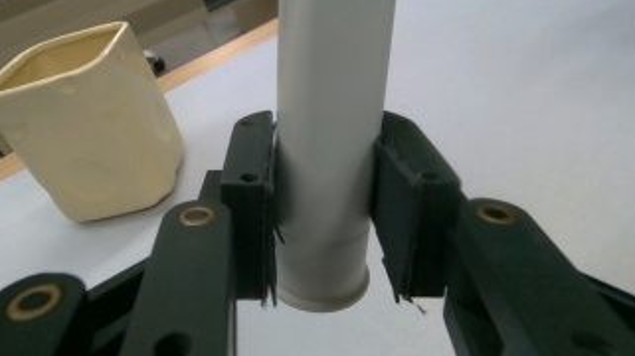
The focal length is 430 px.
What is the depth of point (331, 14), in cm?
8.1
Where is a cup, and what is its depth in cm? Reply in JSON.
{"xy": [74, 105], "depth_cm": 23.7}
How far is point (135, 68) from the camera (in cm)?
27.5
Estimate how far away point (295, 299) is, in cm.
10.5
